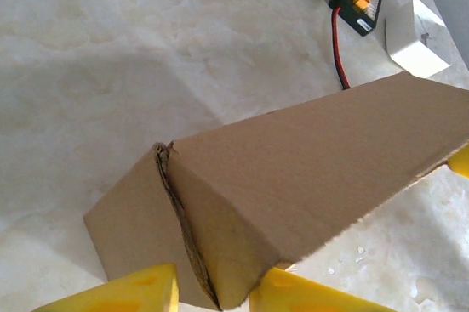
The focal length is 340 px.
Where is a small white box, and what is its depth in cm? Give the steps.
Location: (416, 33)
Edge pixels: (397, 10), (437, 70)
Size in the image = √((437 - 397)² + (70 - 10)²) = 72 px
Physical size ≈ 10.1 cm
Depth = focal length × physical size / size in the image = 340 × 10.1 / 72 = 47.7 cm
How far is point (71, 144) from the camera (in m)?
0.23
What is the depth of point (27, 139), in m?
0.22
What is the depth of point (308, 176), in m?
0.10
